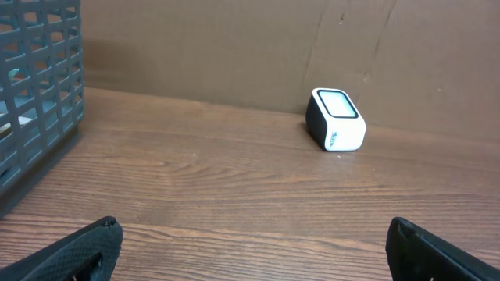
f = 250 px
gripper advance to level with the basket located at (41, 33): 21.5 centimetres
the basket located at (41, 33) left-right offset relative to the gripper: 21.9 centimetres to the left
Hand cam up/down from the gripper's centerline for the basket located at (41, 33): up
